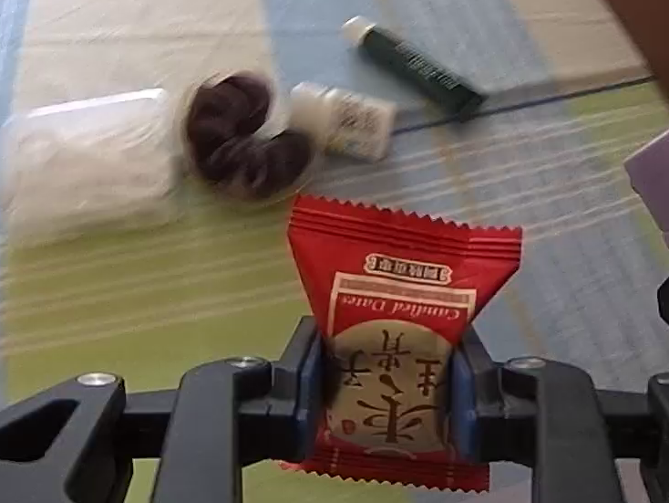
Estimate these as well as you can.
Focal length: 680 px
Input: i need to know: does the red candied-date packet seen at 394,285 go farther from the camera or closer to the camera when it's moved to the small white bottle seen at 348,124?
Output: farther
Input: To get the small white bottle seen at 348,124 onto the red candied-date packet seen at 394,285, is the required image direction down or up?
Output: down
Input: Does the small white bottle seen at 348,124 have a width larger than 1 centimeter? Reply YES or NO.
Output: YES
